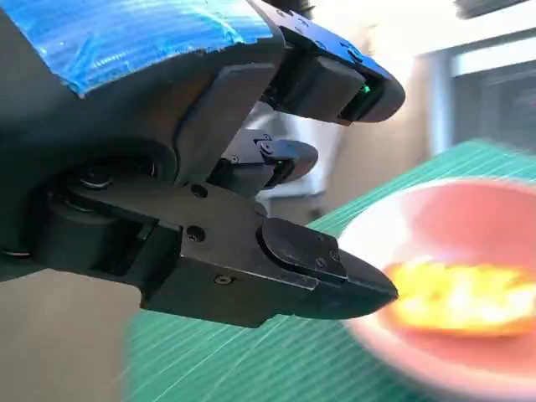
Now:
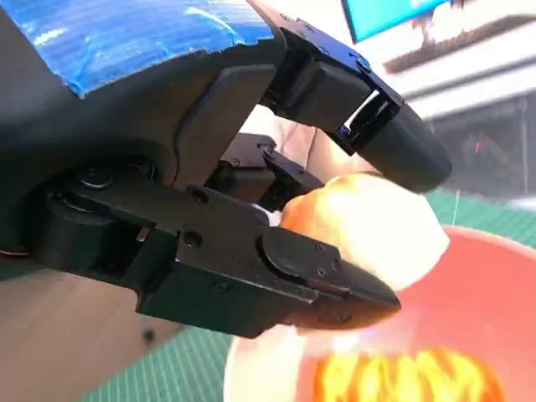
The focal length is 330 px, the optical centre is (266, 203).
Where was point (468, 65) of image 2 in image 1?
out of view
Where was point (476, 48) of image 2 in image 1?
out of view
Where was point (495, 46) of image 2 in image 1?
out of view
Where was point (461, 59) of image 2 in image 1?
out of view
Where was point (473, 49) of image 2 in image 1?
out of view
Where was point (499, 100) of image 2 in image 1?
out of view
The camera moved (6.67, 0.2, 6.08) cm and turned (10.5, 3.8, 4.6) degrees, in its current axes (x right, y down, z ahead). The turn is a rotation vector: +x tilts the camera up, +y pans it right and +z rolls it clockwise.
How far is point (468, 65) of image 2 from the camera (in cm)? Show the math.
Same point in image 1: out of view, so can't triangulate
Depth: about 83.9 cm
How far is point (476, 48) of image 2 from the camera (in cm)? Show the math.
Same point in image 1: out of view, so can't triangulate
Depth: about 82.8 cm
